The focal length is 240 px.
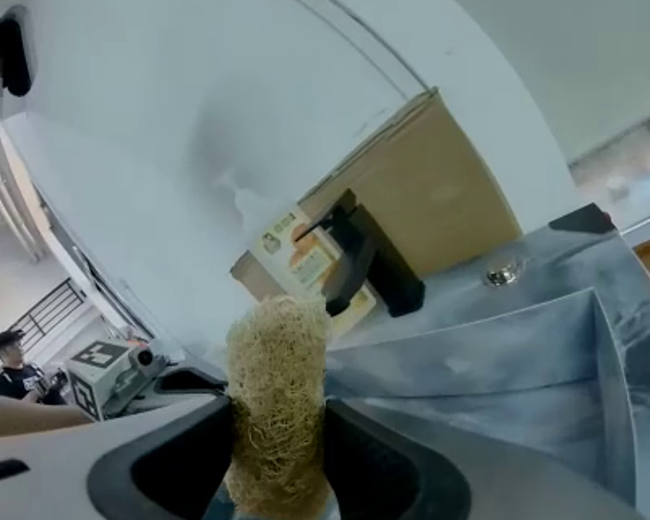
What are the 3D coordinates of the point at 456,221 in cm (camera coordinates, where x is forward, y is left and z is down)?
(31.1, -17.2, -5.2)

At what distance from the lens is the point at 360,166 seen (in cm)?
33.3

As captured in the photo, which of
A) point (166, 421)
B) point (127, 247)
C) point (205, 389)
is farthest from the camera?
point (127, 247)

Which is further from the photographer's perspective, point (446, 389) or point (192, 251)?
point (192, 251)

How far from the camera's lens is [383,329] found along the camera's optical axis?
32.1 cm

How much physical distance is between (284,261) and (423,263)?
20.4 cm

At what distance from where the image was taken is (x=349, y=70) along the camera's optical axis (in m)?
0.294

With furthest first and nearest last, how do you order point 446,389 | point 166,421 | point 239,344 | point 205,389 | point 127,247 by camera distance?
point 127,247 → point 446,389 → point 205,389 → point 239,344 → point 166,421

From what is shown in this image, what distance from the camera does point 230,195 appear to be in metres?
0.515

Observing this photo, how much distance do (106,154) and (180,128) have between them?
513mm

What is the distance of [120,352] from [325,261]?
0.939ft

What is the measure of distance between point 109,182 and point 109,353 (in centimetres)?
93.5

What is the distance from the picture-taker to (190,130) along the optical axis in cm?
45.6

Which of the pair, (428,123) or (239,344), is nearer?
(239,344)

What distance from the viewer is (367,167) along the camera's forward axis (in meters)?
0.330

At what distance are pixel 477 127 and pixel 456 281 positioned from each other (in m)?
0.184

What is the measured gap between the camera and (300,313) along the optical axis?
0.099 metres

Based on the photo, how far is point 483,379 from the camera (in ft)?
0.844

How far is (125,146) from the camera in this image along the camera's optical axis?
0.581 meters

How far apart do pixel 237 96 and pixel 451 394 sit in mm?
576

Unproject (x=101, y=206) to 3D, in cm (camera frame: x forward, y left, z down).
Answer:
(91.2, 109.0, -29.9)

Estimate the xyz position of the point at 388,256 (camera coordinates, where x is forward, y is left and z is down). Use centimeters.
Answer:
(29.7, -7.6, -0.4)

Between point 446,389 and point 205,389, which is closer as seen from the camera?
point 205,389
